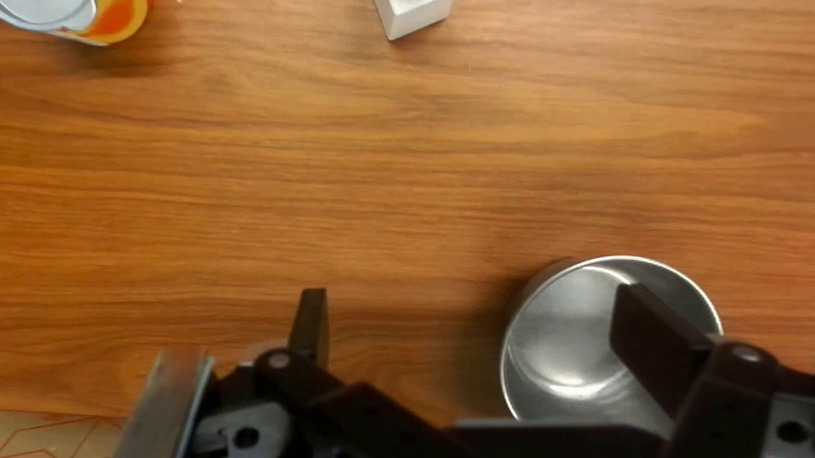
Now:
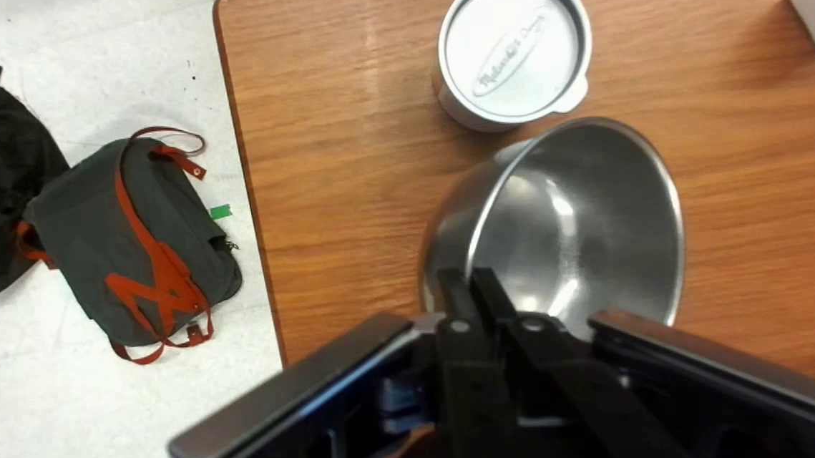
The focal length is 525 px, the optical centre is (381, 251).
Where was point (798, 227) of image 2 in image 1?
[370, 191]
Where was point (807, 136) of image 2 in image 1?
[385, 109]
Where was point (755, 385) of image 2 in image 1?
on the gripper
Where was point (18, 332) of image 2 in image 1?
out of view
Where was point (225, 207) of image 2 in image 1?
hidden
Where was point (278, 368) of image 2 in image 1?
hidden
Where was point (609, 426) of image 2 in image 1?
on the gripper
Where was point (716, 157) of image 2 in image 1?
[304, 109]
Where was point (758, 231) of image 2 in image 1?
[336, 187]
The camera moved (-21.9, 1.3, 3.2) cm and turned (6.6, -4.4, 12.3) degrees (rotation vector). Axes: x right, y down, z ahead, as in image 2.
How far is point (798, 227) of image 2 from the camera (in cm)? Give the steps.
Match in image 1: (370, 191)
Lens distortion: small
With the camera's turn undone = (370, 191) rotated by (-6.6, 4.4, -12.3) degrees = (404, 251)
Shift in x = 404 - 798 = -394 px
Pixels from centre = 404 - 381 = 23 px
Depth = (focal length * move right - pixels from centre * move ahead) / shift = (525 * (-21.9) - 23 * 3.2) / (-394) = (-11497.5 - 73.6) / (-394) = -11571.1 / (-394) = 29.4 cm
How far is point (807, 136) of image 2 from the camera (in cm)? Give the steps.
Match in image 1: (385, 109)
Lens distortion: small
With the camera's turn undone = (385, 109) rotated by (-6.6, 4.4, -12.3) degrees = (401, 170)
Shift in x = 401 - 807 = -406 px
Pixels from centre = 401 - 381 = 20 px
Depth = (focal length * move right - pixels from centre * move ahead) / shift = (525 * (-21.9) - 20 * 3.2) / (-406) = (-11497.5 - 64) / (-406) = -11561.5 / (-406) = 28.5 cm
